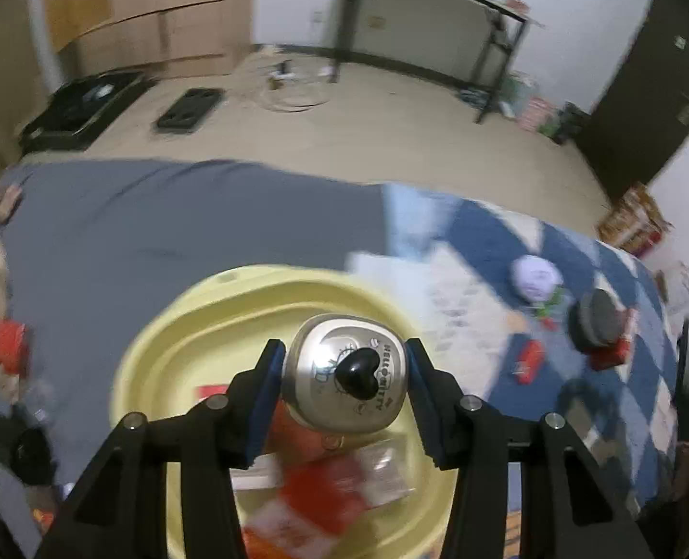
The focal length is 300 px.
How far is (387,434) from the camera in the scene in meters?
0.214

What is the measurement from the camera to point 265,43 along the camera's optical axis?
140.0 cm

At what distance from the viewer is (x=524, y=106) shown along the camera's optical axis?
4.597 ft

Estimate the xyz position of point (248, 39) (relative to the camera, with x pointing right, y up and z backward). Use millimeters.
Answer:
(-582, 1458, -1286)

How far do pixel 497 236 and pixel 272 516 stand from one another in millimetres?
363

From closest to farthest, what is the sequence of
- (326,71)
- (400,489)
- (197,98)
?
1. (400,489)
2. (197,98)
3. (326,71)

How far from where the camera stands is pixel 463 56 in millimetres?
1381

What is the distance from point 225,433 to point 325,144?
3.772 ft

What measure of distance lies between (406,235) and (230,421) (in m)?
0.266

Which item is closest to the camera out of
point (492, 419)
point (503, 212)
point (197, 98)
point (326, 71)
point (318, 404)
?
point (492, 419)

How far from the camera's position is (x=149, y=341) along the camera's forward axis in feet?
0.642

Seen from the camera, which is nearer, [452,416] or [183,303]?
[452,416]

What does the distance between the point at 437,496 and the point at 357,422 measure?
0.545 ft

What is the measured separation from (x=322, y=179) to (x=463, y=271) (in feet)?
0.619

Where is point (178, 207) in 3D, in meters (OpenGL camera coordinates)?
(-0.180, 0.078, -0.279)

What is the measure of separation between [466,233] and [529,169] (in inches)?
55.14

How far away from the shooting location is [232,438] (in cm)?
6.5

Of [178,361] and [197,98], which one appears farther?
[197,98]

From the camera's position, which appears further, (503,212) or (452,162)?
(452,162)

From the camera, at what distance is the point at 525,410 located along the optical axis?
0.246 metres

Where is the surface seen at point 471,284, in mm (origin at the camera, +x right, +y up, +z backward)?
(134, -6, -293)

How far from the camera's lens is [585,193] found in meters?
1.342

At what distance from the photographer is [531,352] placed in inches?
10.37
